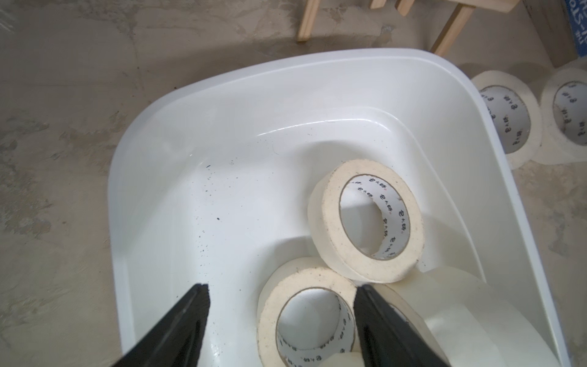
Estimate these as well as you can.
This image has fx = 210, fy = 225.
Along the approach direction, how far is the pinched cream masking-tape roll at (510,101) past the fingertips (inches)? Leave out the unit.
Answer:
8.3
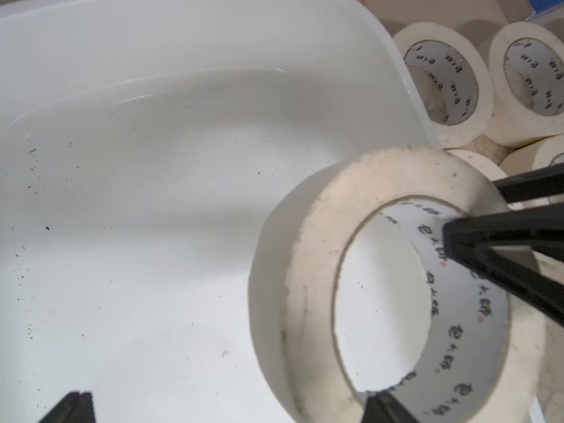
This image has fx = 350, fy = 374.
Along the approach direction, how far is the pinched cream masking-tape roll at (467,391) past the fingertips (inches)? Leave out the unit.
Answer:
1.2
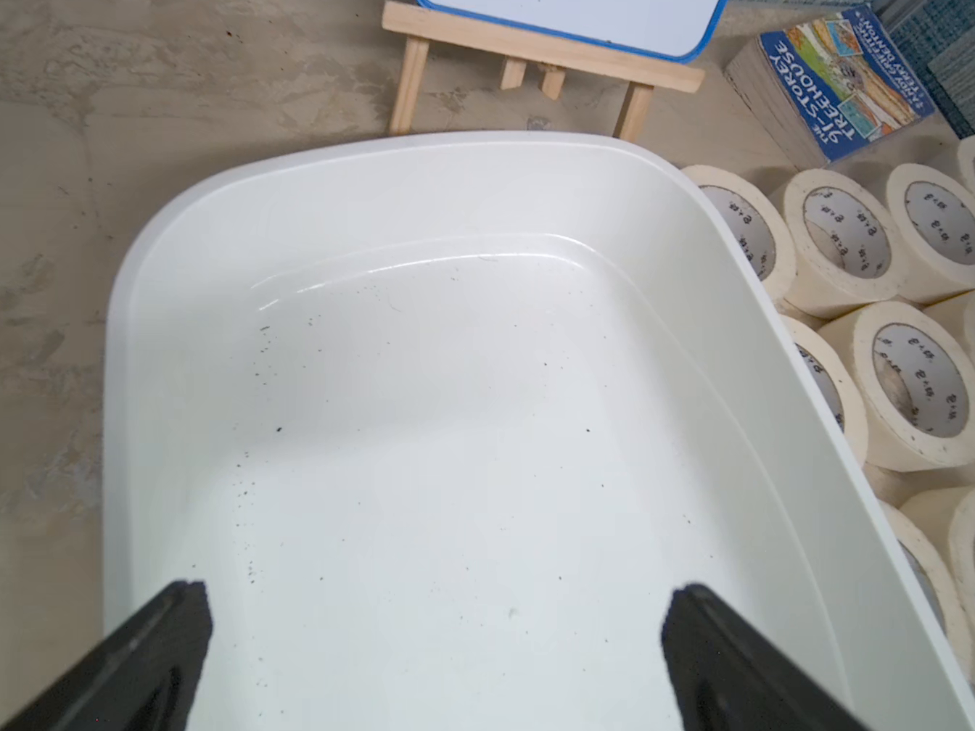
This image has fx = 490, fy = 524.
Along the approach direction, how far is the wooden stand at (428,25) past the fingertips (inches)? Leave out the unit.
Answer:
11.0
